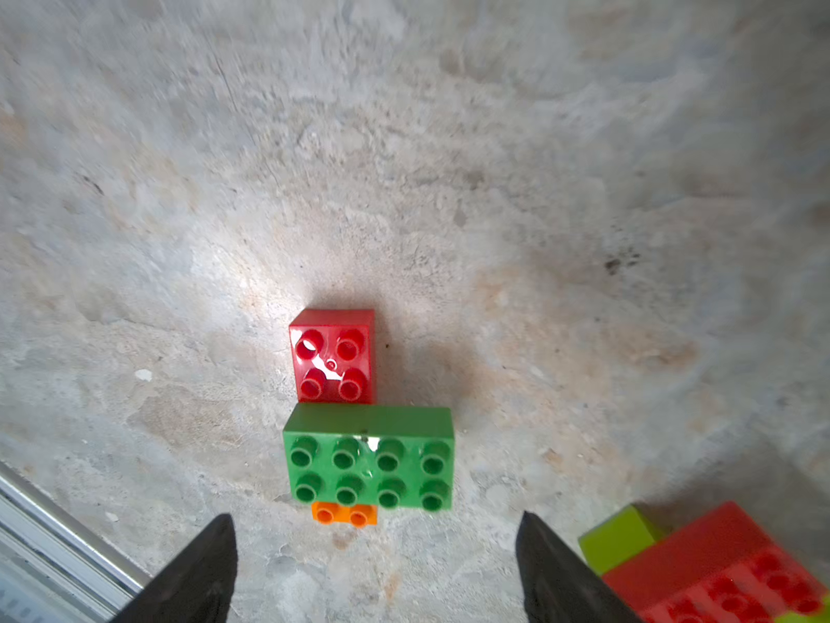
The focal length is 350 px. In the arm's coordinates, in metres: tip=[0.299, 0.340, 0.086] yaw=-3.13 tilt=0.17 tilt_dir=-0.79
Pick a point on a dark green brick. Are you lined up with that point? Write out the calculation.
Dark green brick: at (367, 459)
Going straight down, the gripper lands at: (385, 446)
Offset right in the image ≈ -0.006 m
Offset up in the image ≈ -0.006 m
Image right, in the arm's axes = (cos(yaw), sin(yaw)) = (cos(-3.13), sin(-3.13)) = (-1.000, -0.012)
Image up, in the arm's axes = (-sin(yaw), cos(yaw)) = (0.012, -1.000)
Move = offset right × image right + offset up × image up = -0.006 × (-1.000, -0.012) + (-0.006) × (0.012, -1.000) = (0.006, 0.006) m
Goal = tip + move = (0.299, 0.340) + (0.006, 0.006) = (0.305, 0.346) m
Length of the move = √(0.006² + 0.006²) = 0.008 m
Lined up (within 0.02 m)? 0.008 < 0.02, so yes
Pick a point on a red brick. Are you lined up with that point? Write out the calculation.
Red brick: at (332, 354)
Going straight down, the gripper lands at: (385, 446)
Offset right in the image ≈ -0.023 m
Offset up in the image ≈ 0.024 m
Image right, in the arm's axes = (cos(yaw), sin(yaw)) = (cos(-3.13), sin(-3.13)) = (-1.000, -0.012)
Image up, in the arm's axes = (-sin(yaw), cos(yaw)) = (0.012, -1.000)
Move = offset right × image right + offset up × image up = -0.023 × (-1.000, -0.012) + 0.024 × (0.012, -1.000) = (0.023, -0.024) m
Goal = tip + move = (0.299, 0.340) + (0.023, -0.024) = (0.322, 0.316) m
Length of the move = √(0.023² + (-0.024)²) = 0.033 m
Lined up (within 0.02 m)? 0.033 ≥ 0.02, so no
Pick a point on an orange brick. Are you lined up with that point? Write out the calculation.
Orange brick: at (344, 514)
Going straight down, the gripper lands at: (385, 446)
Offset right in the image ≈ -0.016 m
Offset up in the image ≈ -0.040 m
Image right, in the arm's axes = (cos(yaw), sin(yaw)) = (cos(-3.13), sin(-3.13)) = (-1.000, -0.012)
Image up, in the arm's axes = (-sin(yaw), cos(yaw)) = (0.012, -1.000)
Move = offset right × image right + offset up × image up = -0.016 × (-1.000, -0.012) + (-0.040) × (0.012, -1.000) = (0.016, 0.040) m
Goal = tip + move = (0.299, 0.340) + (0.016, 0.040) = (0.315, 0.380) m
Length of the move = √(0.016² + 0.040²) = 0.043 m
Lined up (within 0.02 m)? 0.043 ≥ 0.02, so no
